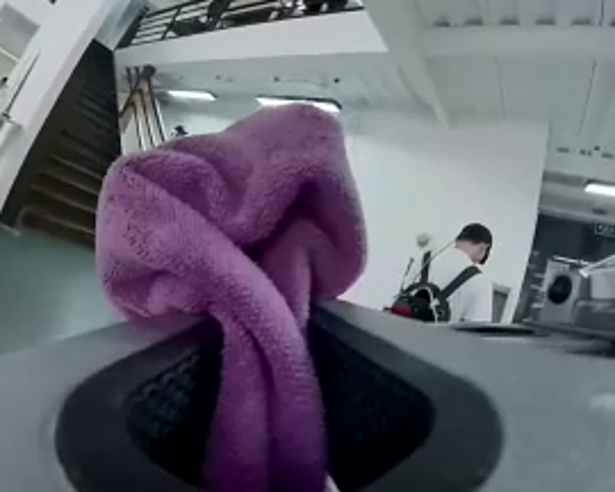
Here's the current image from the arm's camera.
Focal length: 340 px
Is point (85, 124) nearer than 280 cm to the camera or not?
no
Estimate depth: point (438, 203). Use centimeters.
around 325.9 cm
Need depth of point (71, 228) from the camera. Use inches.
around 107.6 in
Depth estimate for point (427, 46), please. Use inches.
around 85.8 in
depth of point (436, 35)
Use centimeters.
around 212.6 cm
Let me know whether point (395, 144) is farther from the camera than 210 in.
no
